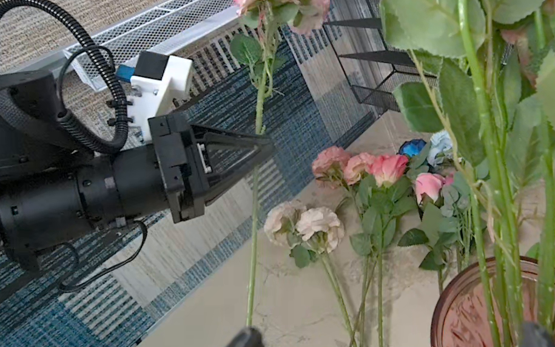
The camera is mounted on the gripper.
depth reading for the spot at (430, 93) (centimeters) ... 23.0
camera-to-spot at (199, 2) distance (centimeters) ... 70.8
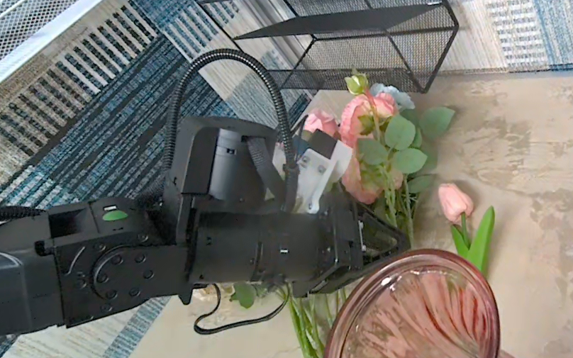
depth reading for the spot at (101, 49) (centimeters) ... 80.0
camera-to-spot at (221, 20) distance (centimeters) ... 90.1
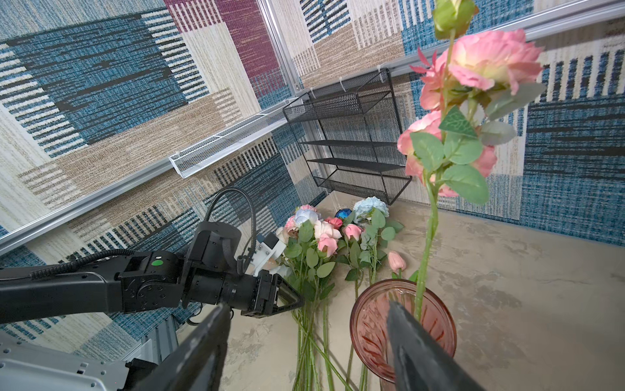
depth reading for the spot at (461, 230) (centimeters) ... 54.7
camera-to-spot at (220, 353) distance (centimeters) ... 8.7
